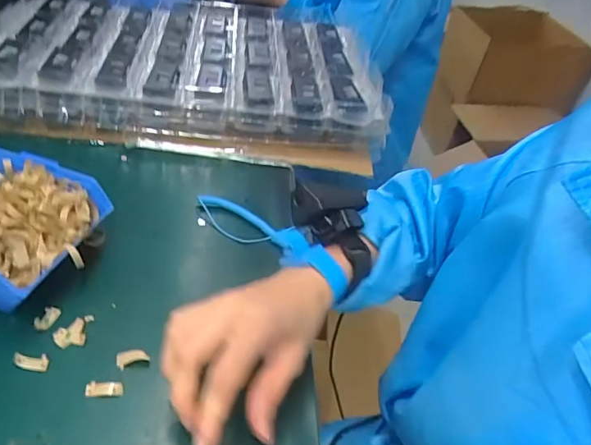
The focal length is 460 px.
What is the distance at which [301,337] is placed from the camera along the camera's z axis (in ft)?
1.019

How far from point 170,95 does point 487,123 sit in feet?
5.133

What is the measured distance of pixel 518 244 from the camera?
0.277 meters

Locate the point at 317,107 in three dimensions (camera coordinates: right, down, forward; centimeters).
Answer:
(2.5, -13.8, 56.3)

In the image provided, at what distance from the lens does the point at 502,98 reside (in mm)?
1790

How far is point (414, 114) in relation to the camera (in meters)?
0.987

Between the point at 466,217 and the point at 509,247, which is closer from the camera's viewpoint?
the point at 509,247

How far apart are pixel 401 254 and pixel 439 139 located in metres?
1.575

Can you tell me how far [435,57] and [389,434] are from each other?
29.09 inches

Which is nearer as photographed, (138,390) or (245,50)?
(138,390)

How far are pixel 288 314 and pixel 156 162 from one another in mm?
316

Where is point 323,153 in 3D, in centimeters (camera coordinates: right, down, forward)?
(3.4, -8.8, 59.8)

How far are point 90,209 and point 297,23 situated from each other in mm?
512

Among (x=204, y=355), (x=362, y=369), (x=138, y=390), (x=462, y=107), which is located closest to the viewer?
(x=204, y=355)

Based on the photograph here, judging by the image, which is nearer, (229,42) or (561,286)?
(561,286)

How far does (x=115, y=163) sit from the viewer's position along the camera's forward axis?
0.543 metres

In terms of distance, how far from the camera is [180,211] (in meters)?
0.498

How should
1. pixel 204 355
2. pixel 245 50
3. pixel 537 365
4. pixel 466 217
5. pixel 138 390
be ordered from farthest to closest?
pixel 245 50
pixel 466 217
pixel 138 390
pixel 204 355
pixel 537 365

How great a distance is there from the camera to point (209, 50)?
640 mm

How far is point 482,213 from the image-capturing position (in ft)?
1.211

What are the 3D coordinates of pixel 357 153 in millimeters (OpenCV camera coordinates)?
(80, -90, 609)

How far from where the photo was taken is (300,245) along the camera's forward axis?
0.370 meters

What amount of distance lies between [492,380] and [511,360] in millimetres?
17
